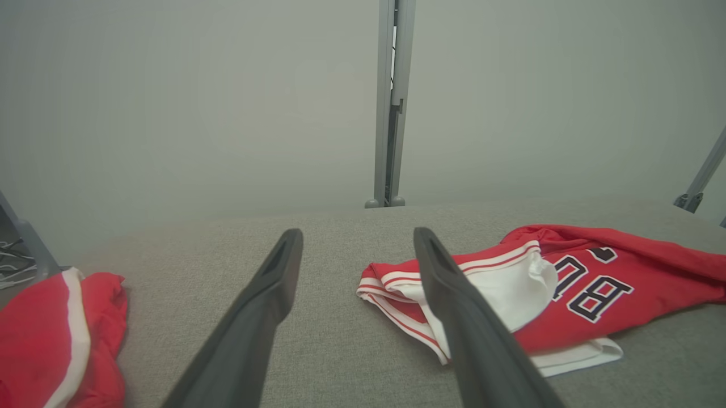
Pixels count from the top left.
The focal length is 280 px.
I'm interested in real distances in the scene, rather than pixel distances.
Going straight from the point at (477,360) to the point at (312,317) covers 9.2in.
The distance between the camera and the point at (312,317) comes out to 10.7in.
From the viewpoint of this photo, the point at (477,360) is 2.4in away.
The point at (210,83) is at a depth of 23.6in.
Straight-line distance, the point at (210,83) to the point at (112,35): 7.9in.
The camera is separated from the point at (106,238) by 30.4in.
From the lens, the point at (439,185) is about 31.3in away.
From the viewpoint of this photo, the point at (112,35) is 20.9in away.
